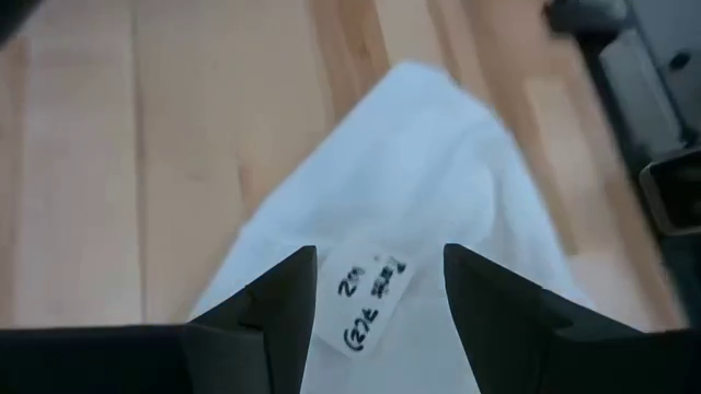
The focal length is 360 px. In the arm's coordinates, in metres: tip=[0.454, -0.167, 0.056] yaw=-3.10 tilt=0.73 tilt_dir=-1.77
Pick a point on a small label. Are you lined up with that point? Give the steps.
Small label: pixel (370, 298)
Where the gripper would land, going straight down: (353, 283)
Gap right in the image ≈ 0.008 m
Gap up in the image ≈ -0.006 m
Image right, in the arm's axes = (cos(yaw), sin(yaw)) = (cos(-3.10), sin(-3.10)) = (-0.999, -0.042)
Image up, in the arm's axes = (-sin(yaw), cos(yaw)) = (0.042, -0.999)
Move = gap right * image right + gap up * image up = 0.008 * (-0.999, -0.042) + (-0.006) * (0.042, -0.999) = (-0.008, 0.006) m
Goal = tip + move = (0.454, -0.167) + (-0.008, 0.006) = (0.446, -0.161) m
Distance to move = sqrt((-0.008)^2 + 0.006^2) = 0.010 m
Lined up (within 0.02 m)? 0.010 < 0.02, so yes
